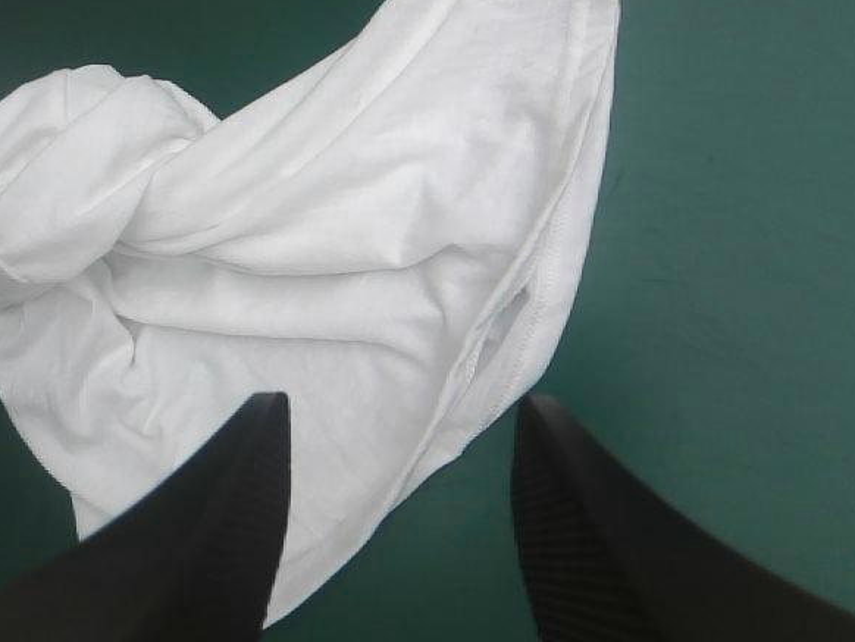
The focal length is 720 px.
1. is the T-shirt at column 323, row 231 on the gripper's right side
No
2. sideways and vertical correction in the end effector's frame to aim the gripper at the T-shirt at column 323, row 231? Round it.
Shift 3cm to the left and 2cm down.
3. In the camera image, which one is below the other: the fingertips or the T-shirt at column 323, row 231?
The fingertips appear below the T-shirt at column 323, row 231 in the camera image.
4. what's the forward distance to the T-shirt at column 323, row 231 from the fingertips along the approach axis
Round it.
Still 17cm.
